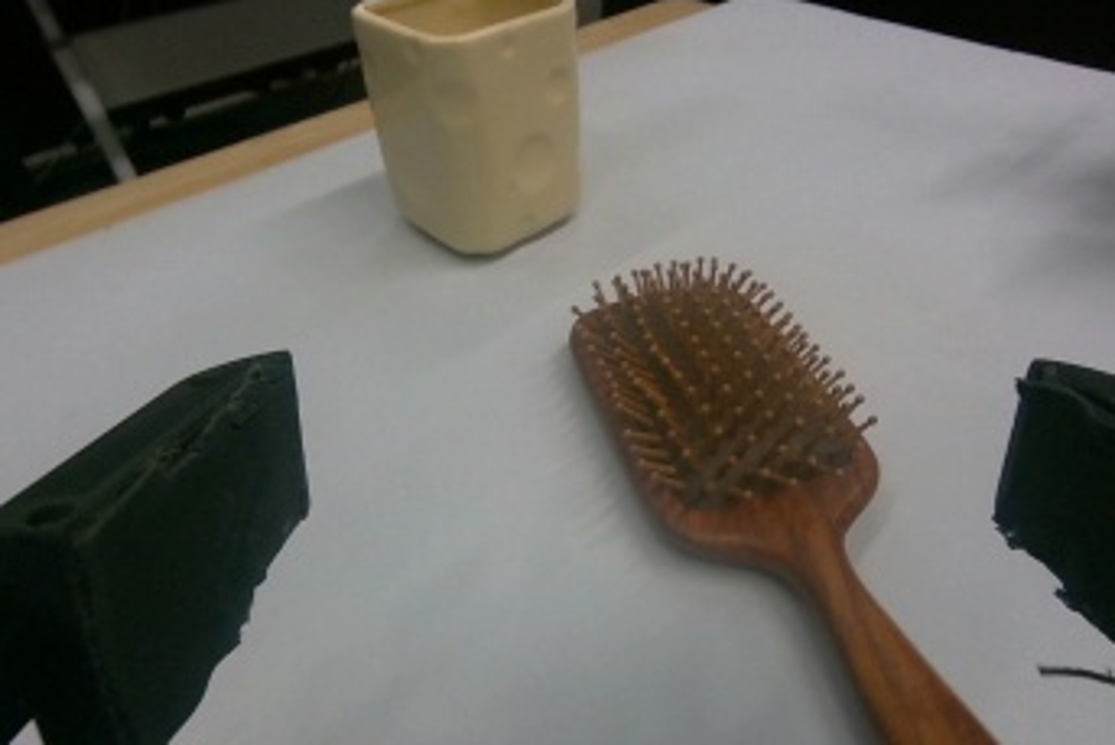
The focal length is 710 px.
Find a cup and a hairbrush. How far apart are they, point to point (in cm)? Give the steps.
Cup: at (472, 108), depth ≈ 30.6 cm
Hairbrush: at (726, 411), depth ≈ 24.3 cm
Gap across the image ≈ 15.9 cm
Depth gap = 30.6 - 24.3 = 6.3 cm
Distance = √(gap across the image² + depth gap²) = √(15.9² + 6.3²) = 17.1 cm
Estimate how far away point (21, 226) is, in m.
0.440
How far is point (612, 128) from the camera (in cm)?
47.4
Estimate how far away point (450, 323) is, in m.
0.328
